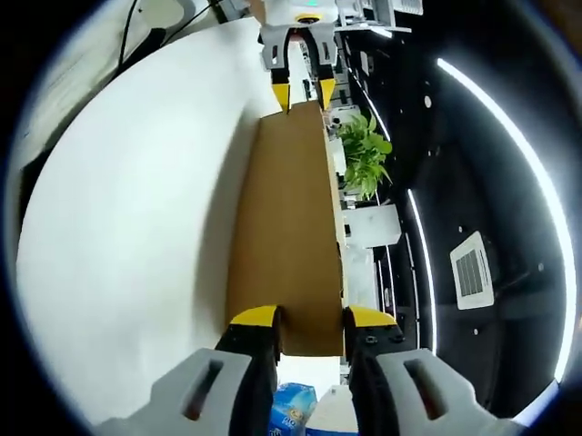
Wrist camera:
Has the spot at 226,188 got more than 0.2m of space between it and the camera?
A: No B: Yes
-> A
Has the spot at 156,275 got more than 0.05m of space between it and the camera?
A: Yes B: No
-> A
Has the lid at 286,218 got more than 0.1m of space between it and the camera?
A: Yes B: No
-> A
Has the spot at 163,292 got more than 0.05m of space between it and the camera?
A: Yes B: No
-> A
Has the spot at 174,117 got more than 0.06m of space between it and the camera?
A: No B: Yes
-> B
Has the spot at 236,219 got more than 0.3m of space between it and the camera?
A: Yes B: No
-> B
